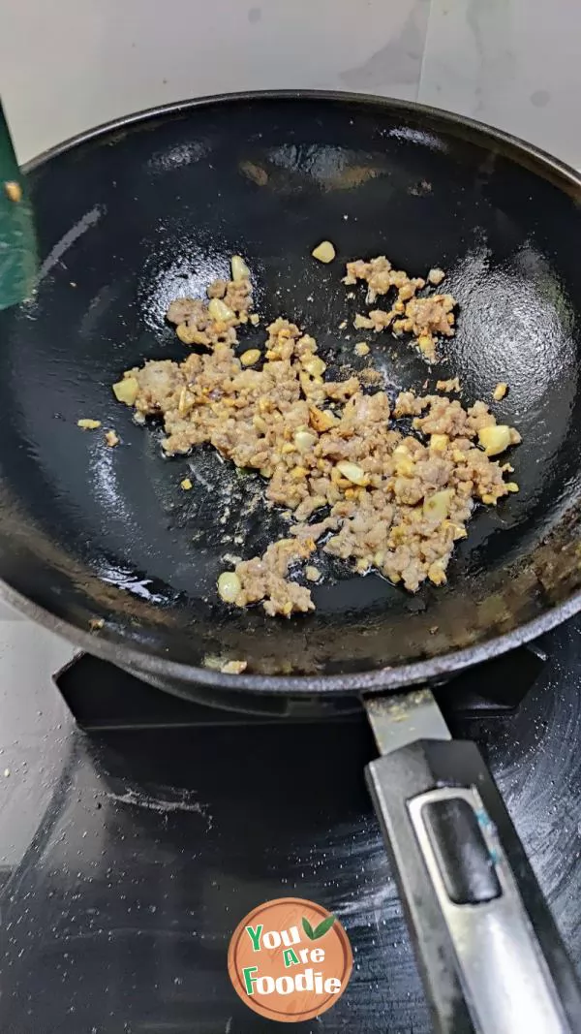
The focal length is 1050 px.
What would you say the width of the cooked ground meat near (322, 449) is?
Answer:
approx. 17.0 cm
